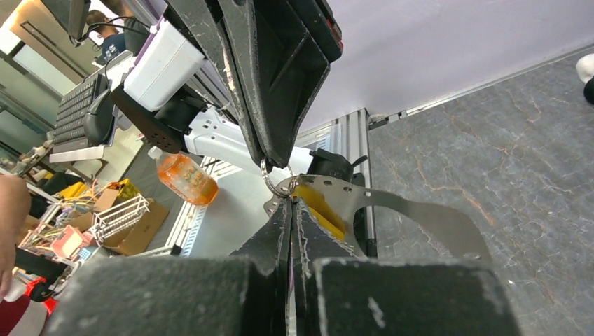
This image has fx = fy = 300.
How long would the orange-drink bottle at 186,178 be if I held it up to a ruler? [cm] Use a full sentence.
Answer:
Along its longest axis, the orange-drink bottle at 186,178 measures 18.0 centimeters.
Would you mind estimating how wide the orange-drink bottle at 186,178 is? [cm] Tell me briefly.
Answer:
Width-wise, the orange-drink bottle at 186,178 comes in at 9.1 centimeters.
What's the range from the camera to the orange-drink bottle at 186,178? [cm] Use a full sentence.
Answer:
The camera's distance to the orange-drink bottle at 186,178 comes out to 76.8 centimeters.
